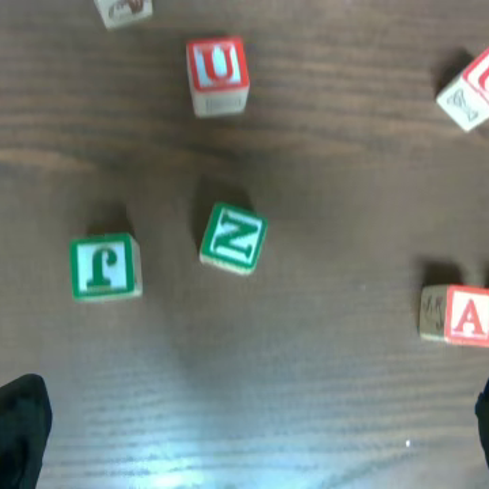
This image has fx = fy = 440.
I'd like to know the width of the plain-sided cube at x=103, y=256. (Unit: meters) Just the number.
0.033
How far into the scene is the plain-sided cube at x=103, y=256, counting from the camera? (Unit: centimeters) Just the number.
21.7
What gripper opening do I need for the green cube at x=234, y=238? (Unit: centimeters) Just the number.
2.9
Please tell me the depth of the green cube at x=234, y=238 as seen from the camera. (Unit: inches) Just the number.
8.9
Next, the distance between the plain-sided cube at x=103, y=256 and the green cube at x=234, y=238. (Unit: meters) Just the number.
0.065
